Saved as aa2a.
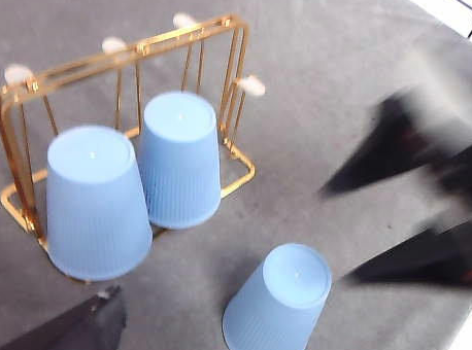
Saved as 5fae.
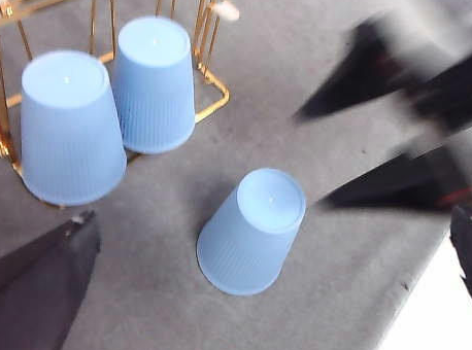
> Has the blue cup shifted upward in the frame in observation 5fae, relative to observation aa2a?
Yes
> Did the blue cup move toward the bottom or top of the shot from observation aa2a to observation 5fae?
Top
